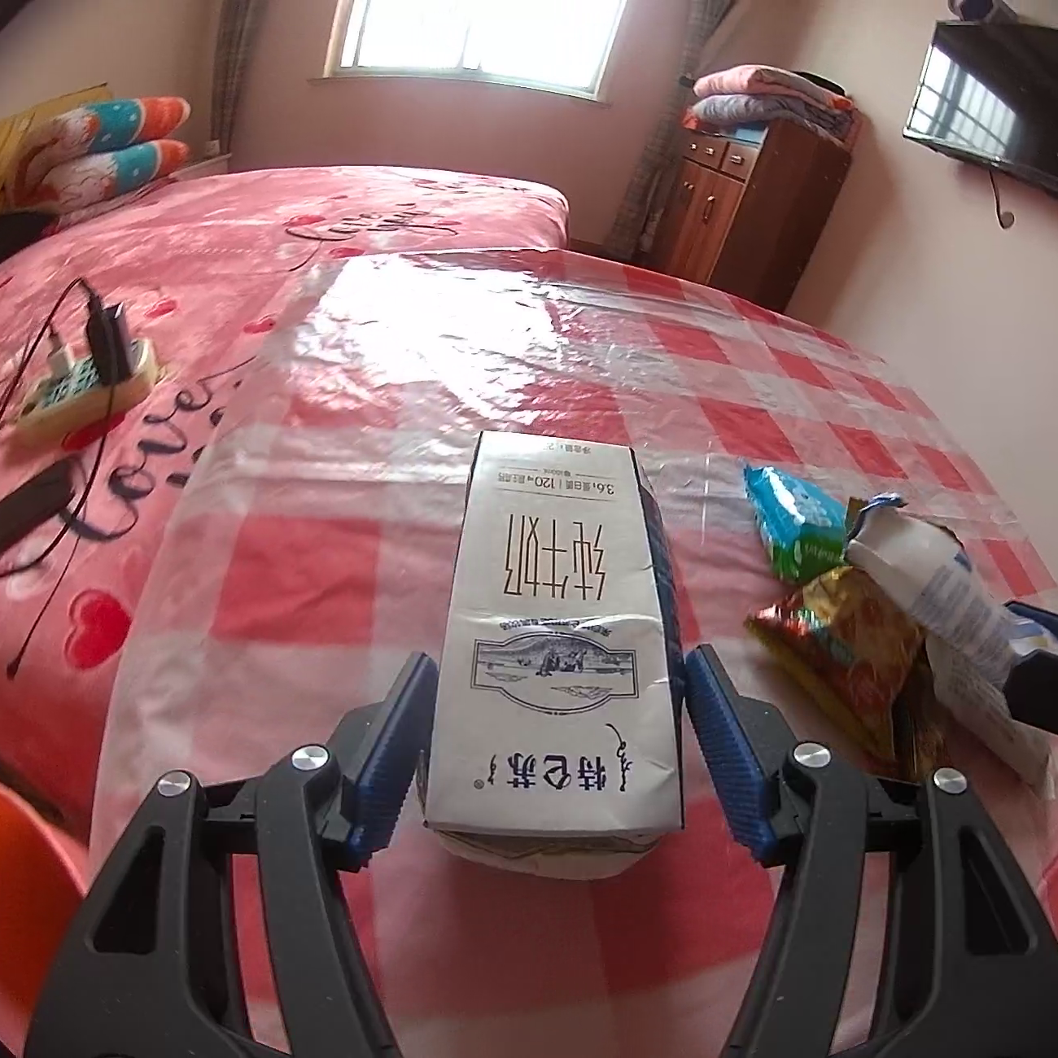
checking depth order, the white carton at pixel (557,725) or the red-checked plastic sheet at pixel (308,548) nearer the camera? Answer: The white carton.
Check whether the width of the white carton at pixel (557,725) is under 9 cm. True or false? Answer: True.
